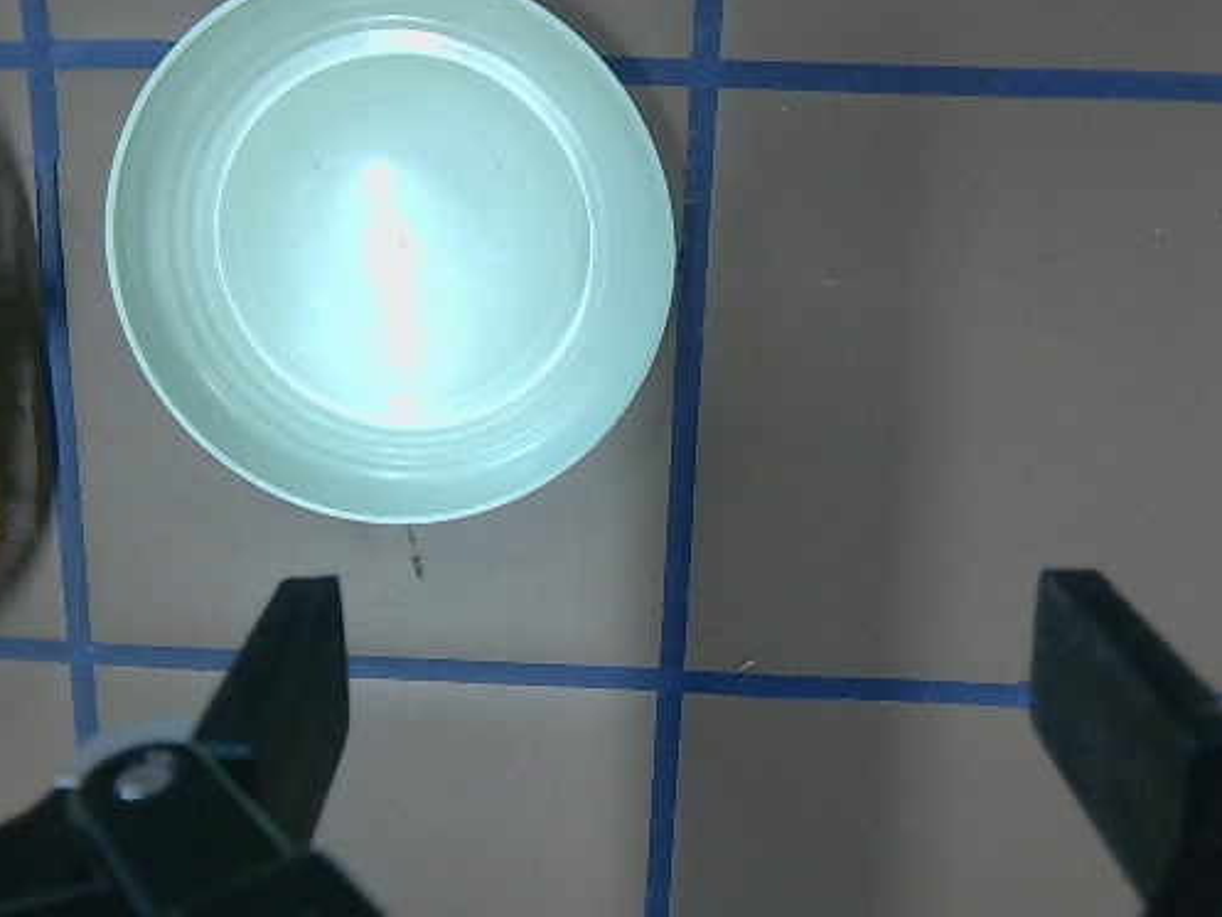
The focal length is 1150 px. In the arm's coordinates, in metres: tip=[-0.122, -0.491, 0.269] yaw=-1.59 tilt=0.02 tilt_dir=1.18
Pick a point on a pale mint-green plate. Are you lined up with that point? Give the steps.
Pale mint-green plate: at (392, 217)
Where the gripper would land: (664, 294)
Offset right in the image ≈ -0.098 m
Offset up in the image ≈ 0.026 m
Image right, in the arm's axes = (cos(yaw), sin(yaw)) = (cos(-1.59), sin(-1.59)) = (-0.019, -1.000)
Image up, in the arm's axes = (-sin(yaw), cos(yaw)) = (1.000, -0.019)
Move = offset right × image right + offset up × image up = -0.098 × (-0.019, -1.000) + 0.026 × (1.000, -0.019) = (0.028, 0.098) m
Goal = tip + move = (-0.122, -0.491) + (0.028, 0.098) = (-0.094, -0.393) m
Length of the move = √(0.028² + 0.098²) = 0.102 m
Lined up (within 0.02 m)? 0.102 ≥ 0.02, so no
